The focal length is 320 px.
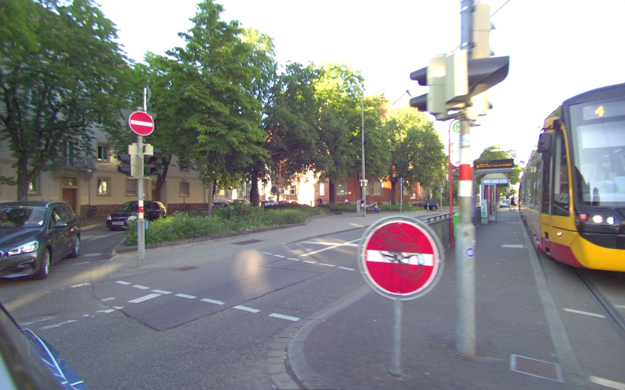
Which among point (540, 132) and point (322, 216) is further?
point (322, 216)

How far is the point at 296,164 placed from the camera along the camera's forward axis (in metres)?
28.5

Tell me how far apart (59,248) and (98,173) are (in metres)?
24.5

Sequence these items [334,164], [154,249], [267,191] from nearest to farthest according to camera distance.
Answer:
1. [154,249]
2. [334,164]
3. [267,191]

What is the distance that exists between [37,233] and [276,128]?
49.3 ft

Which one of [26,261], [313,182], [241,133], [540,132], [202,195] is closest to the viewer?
[26,261]

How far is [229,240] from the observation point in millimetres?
11481

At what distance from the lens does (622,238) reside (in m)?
4.77

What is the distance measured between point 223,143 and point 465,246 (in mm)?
10242

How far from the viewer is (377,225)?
17.3 m

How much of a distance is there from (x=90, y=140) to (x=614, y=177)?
88.8 ft

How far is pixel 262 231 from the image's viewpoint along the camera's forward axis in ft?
45.3

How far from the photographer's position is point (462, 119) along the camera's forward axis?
9.11 metres

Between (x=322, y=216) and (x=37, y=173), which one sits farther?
(x=37, y=173)

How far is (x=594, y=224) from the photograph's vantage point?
4989 mm

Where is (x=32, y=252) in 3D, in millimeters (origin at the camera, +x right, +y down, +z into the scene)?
(-5554, 1145, 6549)

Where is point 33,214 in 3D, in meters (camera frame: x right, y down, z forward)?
(-6.83, 0.48, 8.10)

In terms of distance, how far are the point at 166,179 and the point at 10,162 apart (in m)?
18.1

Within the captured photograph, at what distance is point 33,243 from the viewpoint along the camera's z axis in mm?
6649

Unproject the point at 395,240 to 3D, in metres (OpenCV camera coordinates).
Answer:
(2.96, 1.53, 10.97)

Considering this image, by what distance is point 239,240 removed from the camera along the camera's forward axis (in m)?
11.9

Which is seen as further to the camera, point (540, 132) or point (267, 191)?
point (267, 191)

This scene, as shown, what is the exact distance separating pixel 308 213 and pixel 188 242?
36.4 ft
